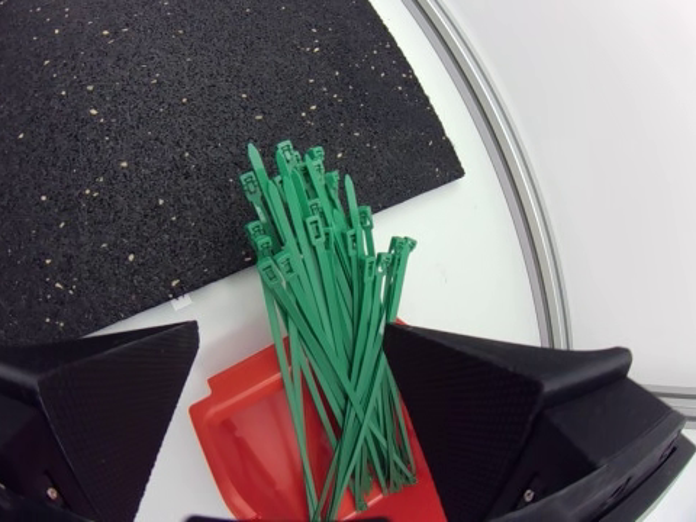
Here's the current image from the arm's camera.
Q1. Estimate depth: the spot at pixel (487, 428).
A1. Close to 58mm.

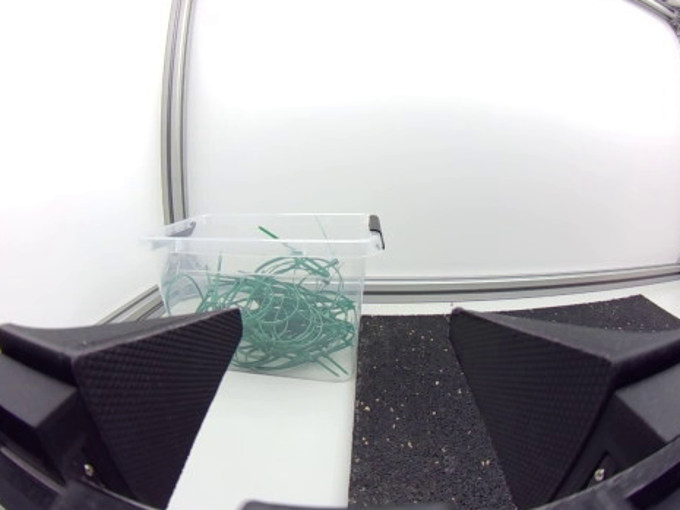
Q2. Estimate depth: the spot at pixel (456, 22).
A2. Close to 501mm.

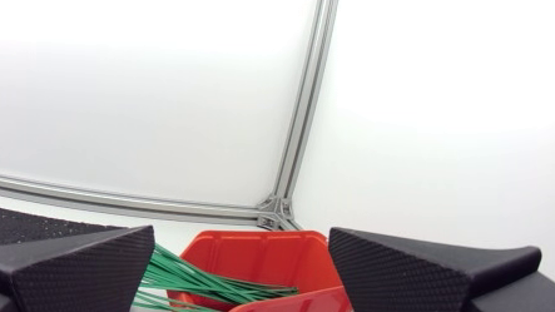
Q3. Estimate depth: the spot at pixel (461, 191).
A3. Close to 336mm.

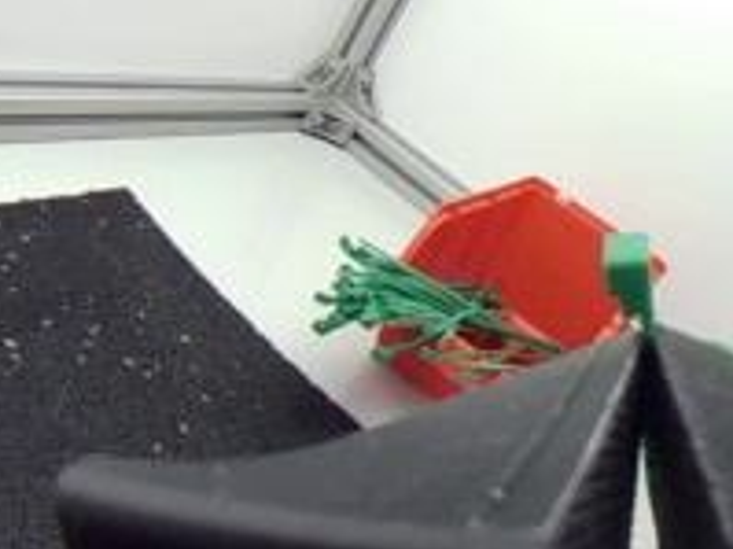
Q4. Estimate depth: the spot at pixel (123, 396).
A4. Close to 440mm.

